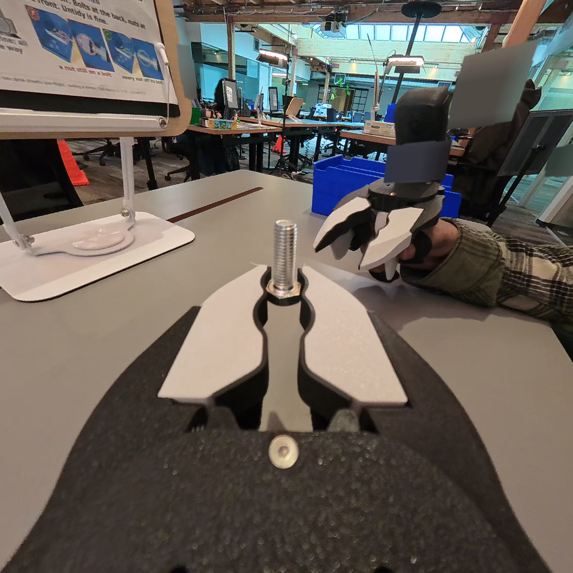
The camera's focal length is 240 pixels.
1. Please give distance of the grey table near (x=93, y=325) from the white stand near (x=93, y=245).
approx. 15.6 cm
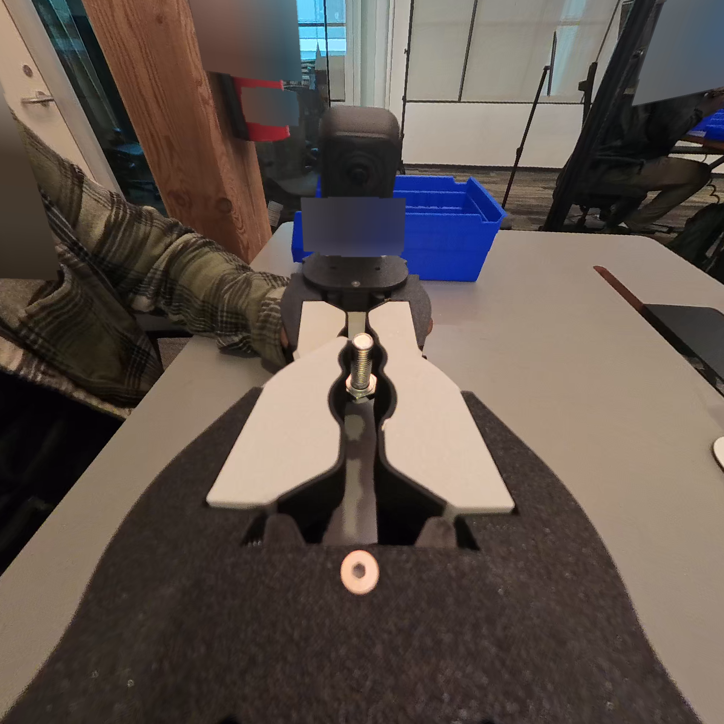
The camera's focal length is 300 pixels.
2. Please give distance of the blue bin near (x=450, y=235) from the threaded-on nut near (x=360, y=388).
approx. 35.0 cm
